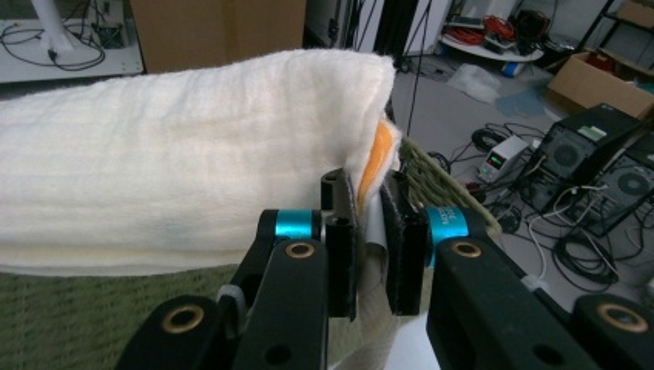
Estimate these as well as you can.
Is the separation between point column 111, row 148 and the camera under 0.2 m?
yes

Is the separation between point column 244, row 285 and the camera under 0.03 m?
no

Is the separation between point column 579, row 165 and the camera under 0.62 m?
no

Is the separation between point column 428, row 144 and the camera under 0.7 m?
no

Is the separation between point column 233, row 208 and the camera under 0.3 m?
yes

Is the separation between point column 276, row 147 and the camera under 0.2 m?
yes

